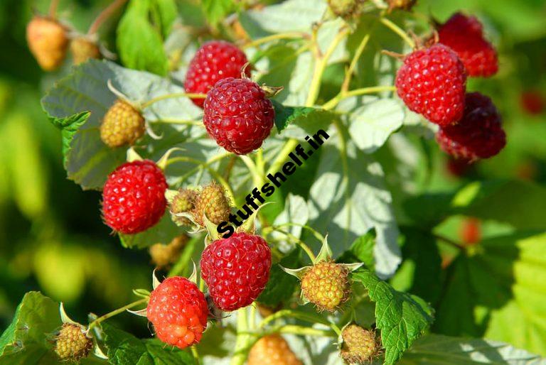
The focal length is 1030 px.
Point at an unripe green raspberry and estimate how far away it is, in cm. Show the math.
Pixel: (326, 285)
Opposite edges: (316, 263), (337, 308)
Size in the image = √((337 − 316)² + (308 − 263)²) = 50 px
Real size ≈ 1.3 cm
Distance from the camera = focal length × real size ÷ size in the image = 1030 × 1.3 ÷ 50 = 26.8 cm
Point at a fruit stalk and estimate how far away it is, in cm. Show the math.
Pixel: (115, 313)
Opposite edges: (87, 327), (146, 297)
Size in the image = √((146 − 87)² + (327 − 297)²) = 66 px
Real size ≈ 1.8 cm
Distance from the camera = focal length × real size ÷ size in the image = 1030 × 1.8 ÷ 66 = 28.1 cm
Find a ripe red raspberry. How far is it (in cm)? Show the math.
Pixel: (433, 84)
Opposite edges: (419, 50), (449, 123)
Size in the image = √((449 − 419)² + (123 − 50)²) = 79 px
Real size ≈ 2.3 cm
Distance from the camera = focal length × real size ÷ size in the image = 1030 × 2.3 ÷ 79 = 30.0 cm
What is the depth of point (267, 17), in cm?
35.4
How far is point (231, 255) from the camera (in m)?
0.264
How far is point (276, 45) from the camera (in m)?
0.333
